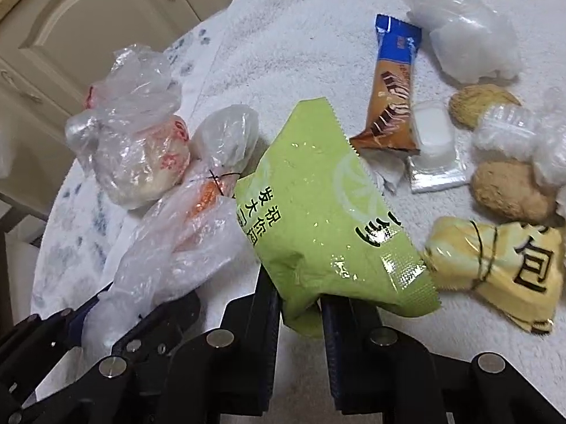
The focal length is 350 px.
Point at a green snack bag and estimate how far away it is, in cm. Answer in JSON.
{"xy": [319, 224], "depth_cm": 9.1}
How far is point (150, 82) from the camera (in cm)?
19.1
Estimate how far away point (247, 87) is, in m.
0.217
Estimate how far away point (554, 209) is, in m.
0.114
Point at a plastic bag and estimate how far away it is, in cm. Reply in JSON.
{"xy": [475, 43], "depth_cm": 14.9}
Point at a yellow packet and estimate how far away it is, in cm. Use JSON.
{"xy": [510, 263], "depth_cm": 11.1}
